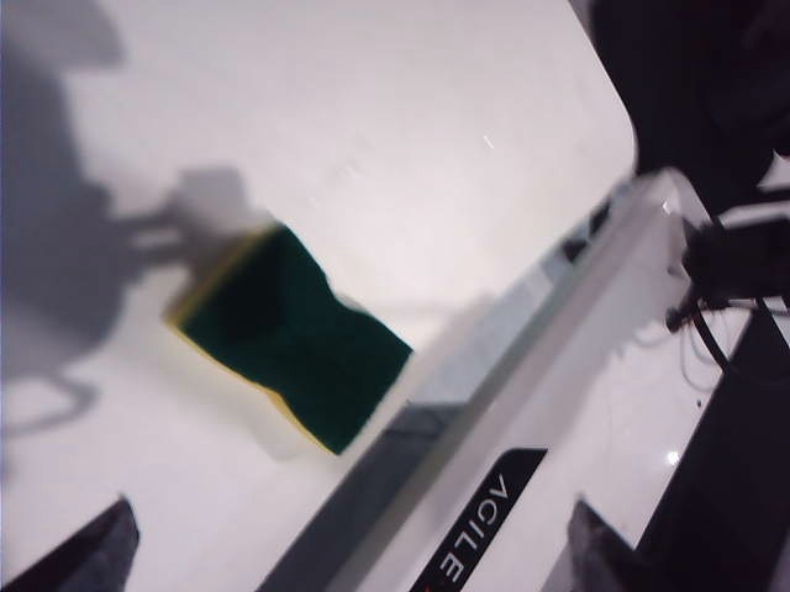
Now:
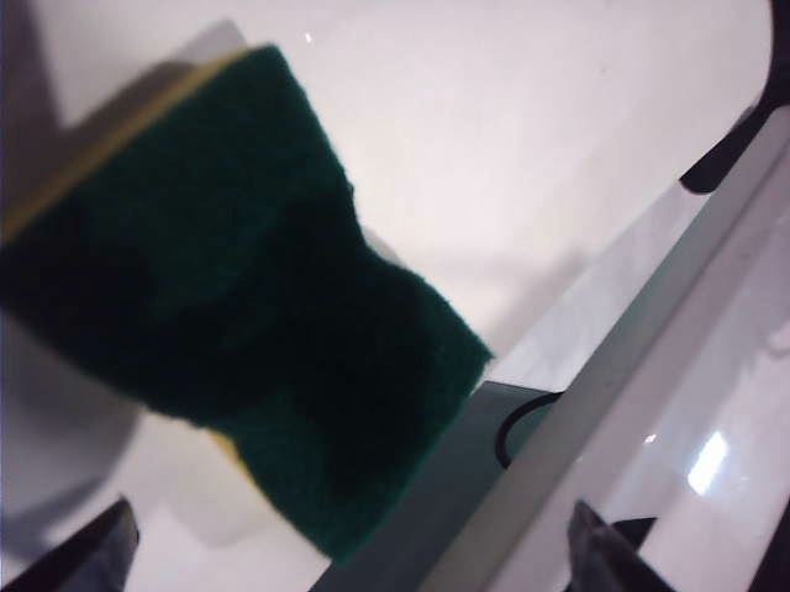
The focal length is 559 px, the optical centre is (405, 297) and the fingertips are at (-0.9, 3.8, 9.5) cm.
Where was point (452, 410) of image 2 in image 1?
[392, 379]
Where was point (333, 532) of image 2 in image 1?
[334, 436]
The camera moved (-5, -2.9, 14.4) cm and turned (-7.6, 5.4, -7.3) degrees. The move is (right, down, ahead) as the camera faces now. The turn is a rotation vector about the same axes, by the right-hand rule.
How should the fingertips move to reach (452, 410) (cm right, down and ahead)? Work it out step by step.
Same point in image 1: (392, 379)
Lens distortion: small
Without the rotation = (392, 379) rotated by (7.6, -5.4, 7.3) degrees = (334, 299)
Parallax in x = 334 − 452 = -118 px
Pixels from centre = 334 − 405 = -71 px
Depth = (focal length × move right − pixels from centre × move ahead) ÷ parallax = (559 × (-5) − (-71) × 14.4) ÷ (-118) = (-2795 − (-1022.4)) ÷ (-118) = -1772.6 ÷ (-118) = 15.0 cm
Right of the camera = (x − centre x) × depth ÷ focal length = (452 − 405) × 15.0 ÷ 559 = 1.3 cm
Down from the camera = (y − centre y) × depth ÷ focal length = (410 − 297) × 15.0 ÷ 559 = 3.0 cm
From the fingertips = (right, down, depth) − fingertips = (1.3, 3.0, 15.0) − (-0.9, 3.8, 9.5) = (2.2, -0.8, 5.5) cm
Would the fingertips close on that exact spot? no
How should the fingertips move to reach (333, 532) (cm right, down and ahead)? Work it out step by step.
Same point in image 1: (334, 436)
Lens distortion: small
Without the rotation = (334, 436) rotated by (7.6, -5.4, 7.3) degrees = (270, 348)
Parallax in y = 348 − 532 = -184 px
Pixels from centre = 348 − 297 = 51 px
Depth = (focal length × move down − pixels from centre × move ahead) ÷ parallax = (559 × (-2.9) − 51 × 14.4) ÷ (-184) = (-1621.1 − 734.4) ÷ (-184) = -2355.5 ÷ (-184) = 12.8 cm
Right of the camera = (x − centre x) × depth ÷ focal length = (333 − 405) × 12.8 ÷ 559 = -1.6 cm
Down from the camera = (y − centre y) × depth ÷ focal length = (532 − 297) × 12.8 ÷ 559 = 5.4 cm
From the fingertips = (right, down, depth) − fingertips = (-1.6, 5.4, 12.8) − (-0.9, 3.8, 9.5) = (-0.7, 1.6, 3.3) cm
Would the fingertips close on that exact spot? no
